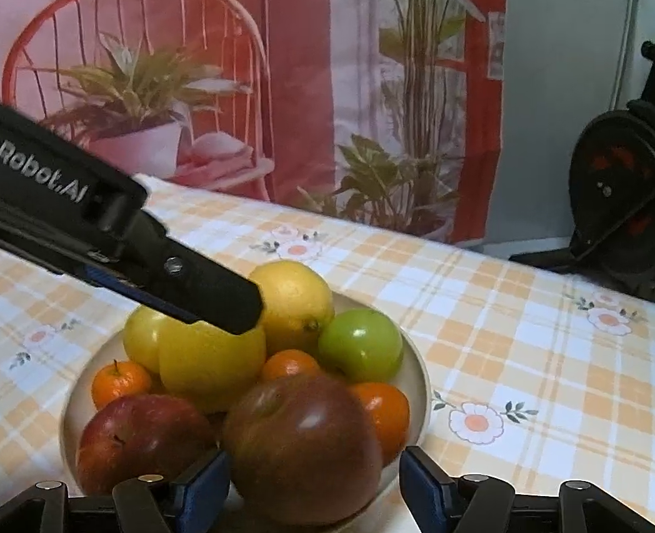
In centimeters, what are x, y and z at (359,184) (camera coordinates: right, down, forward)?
(5.9, -15.4, 86.1)

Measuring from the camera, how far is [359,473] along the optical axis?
0.156 meters

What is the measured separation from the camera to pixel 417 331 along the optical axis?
0.308m

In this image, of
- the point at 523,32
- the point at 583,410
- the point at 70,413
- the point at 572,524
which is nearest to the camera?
the point at 572,524

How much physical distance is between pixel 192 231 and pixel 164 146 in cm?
28.6

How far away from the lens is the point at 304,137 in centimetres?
77.8

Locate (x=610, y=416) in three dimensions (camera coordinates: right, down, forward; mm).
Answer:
(169, 82, 229)

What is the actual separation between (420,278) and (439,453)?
6.74 inches

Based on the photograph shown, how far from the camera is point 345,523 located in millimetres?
162

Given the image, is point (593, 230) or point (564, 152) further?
point (564, 152)

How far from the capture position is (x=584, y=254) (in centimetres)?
125.2

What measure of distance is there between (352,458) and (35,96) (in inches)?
26.07

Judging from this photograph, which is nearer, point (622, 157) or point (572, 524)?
point (572, 524)

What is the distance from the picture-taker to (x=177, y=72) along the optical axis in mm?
630

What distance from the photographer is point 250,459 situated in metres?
0.156

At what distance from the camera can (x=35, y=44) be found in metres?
0.511

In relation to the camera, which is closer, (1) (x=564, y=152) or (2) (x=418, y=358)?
(2) (x=418, y=358)

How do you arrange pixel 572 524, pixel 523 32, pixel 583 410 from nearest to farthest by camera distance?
pixel 572 524
pixel 583 410
pixel 523 32

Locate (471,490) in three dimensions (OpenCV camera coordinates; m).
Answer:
(0.032, 0.048, 0.090)

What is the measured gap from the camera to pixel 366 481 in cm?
15.9

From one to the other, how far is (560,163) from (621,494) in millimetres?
1388

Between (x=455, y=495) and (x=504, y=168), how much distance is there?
1.423 meters

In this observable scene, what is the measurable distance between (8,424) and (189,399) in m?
0.143
